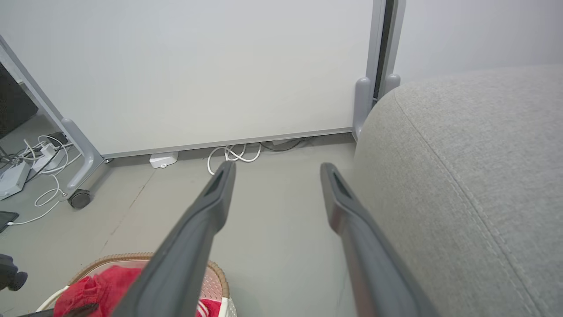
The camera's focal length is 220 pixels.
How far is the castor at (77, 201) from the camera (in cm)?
66.0
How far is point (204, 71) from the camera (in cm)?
58.7
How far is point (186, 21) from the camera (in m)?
0.508
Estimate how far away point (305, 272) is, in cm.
46.5
